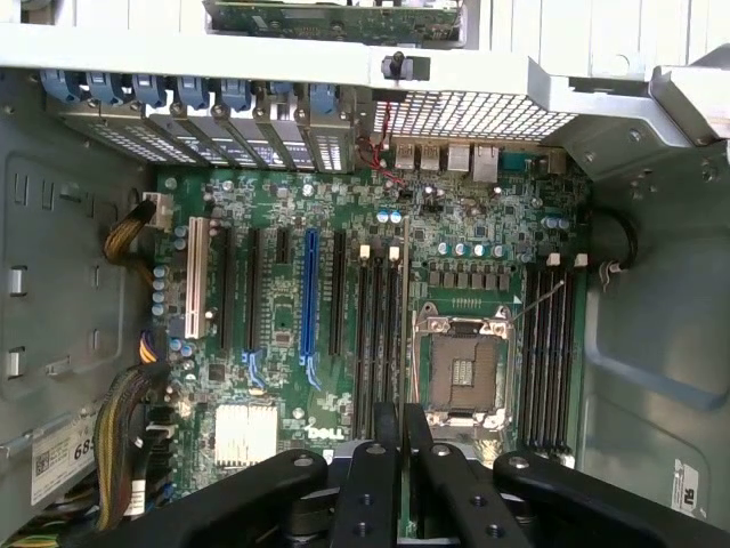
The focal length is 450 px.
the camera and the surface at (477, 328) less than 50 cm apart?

yep

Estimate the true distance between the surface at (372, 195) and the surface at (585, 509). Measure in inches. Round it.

approximately 11 in

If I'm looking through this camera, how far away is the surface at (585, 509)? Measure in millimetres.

approximately 86 mm

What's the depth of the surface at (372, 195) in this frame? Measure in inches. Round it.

approximately 13 in

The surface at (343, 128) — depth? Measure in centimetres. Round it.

approximately 22 cm

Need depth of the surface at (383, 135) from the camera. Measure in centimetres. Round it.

approximately 27 cm

